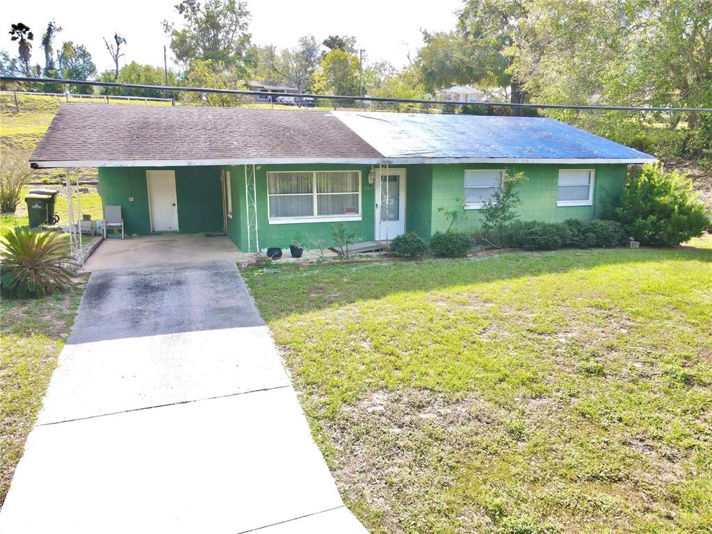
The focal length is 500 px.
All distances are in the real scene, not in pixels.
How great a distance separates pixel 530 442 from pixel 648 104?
912 inches

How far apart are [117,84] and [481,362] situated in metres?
6.26

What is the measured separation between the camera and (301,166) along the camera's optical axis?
13.1 meters

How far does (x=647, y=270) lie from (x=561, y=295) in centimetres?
313

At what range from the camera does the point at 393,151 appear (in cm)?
1304

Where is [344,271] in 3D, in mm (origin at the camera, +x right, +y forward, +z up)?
(-247, 10820, -97)

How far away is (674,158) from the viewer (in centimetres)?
2484

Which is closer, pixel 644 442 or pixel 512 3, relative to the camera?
pixel 644 442

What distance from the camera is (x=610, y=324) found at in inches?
283

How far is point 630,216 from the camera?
1491cm

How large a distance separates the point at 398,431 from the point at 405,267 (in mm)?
6671

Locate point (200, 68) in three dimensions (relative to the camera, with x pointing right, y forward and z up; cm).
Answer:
(-1242, 4012, 1587)

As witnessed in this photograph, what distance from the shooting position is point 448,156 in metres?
13.0

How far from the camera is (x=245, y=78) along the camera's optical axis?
61469mm

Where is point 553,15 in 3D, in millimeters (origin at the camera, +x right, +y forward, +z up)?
(10961, 27812, 13927)

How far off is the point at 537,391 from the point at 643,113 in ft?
73.1

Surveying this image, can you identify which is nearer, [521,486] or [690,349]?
[521,486]

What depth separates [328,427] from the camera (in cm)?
480

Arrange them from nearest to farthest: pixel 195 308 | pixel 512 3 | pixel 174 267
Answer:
pixel 195 308 < pixel 174 267 < pixel 512 3

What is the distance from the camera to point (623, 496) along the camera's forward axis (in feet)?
12.8

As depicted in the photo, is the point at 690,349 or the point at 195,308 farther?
the point at 195,308

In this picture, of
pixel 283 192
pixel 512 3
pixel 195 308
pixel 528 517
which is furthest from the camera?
pixel 512 3

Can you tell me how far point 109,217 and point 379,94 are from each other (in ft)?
130
